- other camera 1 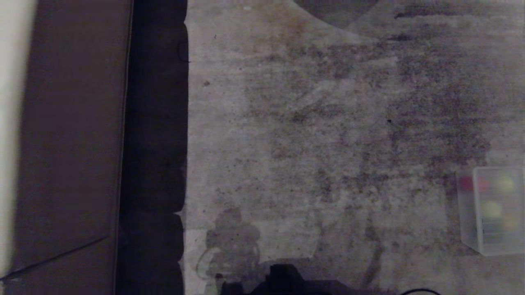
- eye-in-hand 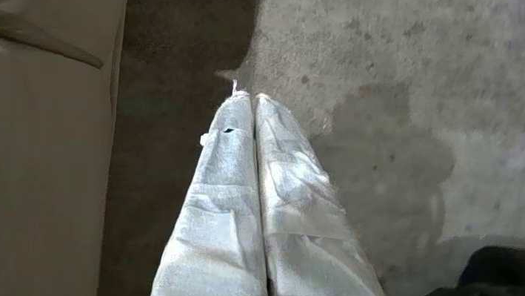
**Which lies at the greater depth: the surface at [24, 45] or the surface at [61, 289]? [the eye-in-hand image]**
The surface at [61, 289].

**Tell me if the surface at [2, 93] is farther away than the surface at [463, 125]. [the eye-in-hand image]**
No.

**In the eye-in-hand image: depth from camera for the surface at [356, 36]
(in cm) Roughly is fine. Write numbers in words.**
Fifty-nine centimetres.

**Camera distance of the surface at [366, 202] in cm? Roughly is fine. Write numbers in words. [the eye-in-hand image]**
Sixty centimetres.

